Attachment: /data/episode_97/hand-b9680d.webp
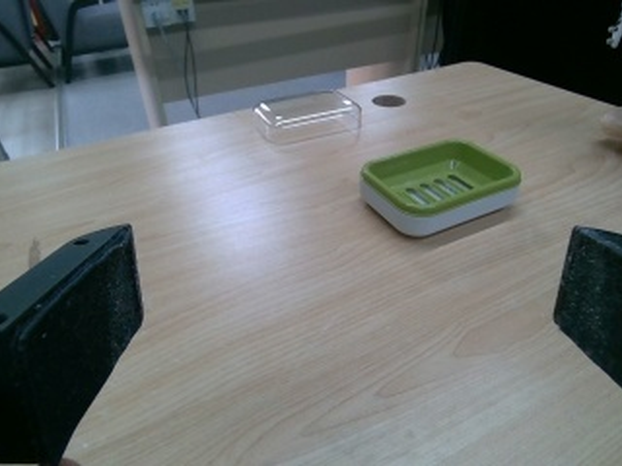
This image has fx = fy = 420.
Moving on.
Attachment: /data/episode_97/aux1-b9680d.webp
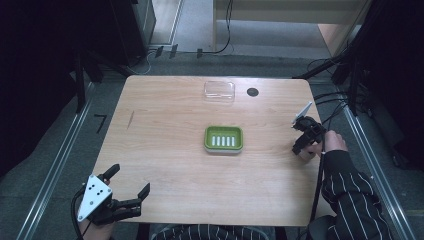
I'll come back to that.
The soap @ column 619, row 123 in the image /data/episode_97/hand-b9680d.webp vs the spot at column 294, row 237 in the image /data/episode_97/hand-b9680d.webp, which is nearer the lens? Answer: The spot at column 294, row 237 in the image /data/episode_97/hand-b9680d.webp.
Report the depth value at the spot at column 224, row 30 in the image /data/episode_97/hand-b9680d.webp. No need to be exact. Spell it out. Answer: One hundred fifty centimetres.
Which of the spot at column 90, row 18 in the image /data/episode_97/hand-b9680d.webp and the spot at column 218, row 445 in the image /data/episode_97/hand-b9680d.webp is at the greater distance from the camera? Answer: The spot at column 90, row 18 in the image /data/episode_97/hand-b9680d.webp.
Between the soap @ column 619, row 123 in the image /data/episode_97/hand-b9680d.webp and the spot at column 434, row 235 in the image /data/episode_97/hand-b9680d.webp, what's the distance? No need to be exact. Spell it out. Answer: Twenty-eight centimetres.
